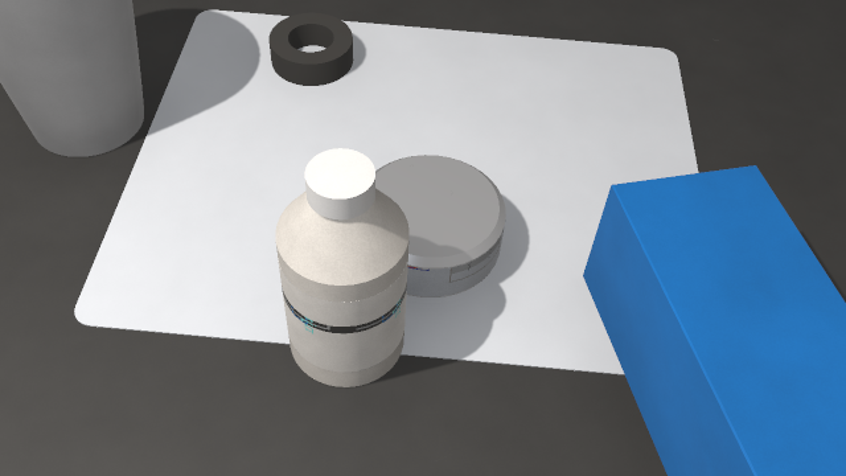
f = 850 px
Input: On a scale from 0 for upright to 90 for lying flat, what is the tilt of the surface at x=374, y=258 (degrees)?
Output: 35
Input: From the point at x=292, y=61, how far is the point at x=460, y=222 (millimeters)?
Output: 188
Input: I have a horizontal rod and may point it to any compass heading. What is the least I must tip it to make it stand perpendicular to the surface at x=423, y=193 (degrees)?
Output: 90
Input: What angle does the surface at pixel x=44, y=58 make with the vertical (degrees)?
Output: 6
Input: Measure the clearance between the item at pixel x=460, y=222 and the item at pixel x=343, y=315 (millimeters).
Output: 7
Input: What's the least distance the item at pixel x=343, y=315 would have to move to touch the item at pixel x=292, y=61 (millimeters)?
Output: 177
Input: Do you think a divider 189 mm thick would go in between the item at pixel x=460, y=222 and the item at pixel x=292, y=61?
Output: no
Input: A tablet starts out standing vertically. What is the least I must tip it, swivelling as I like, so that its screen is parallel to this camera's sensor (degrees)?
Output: 50
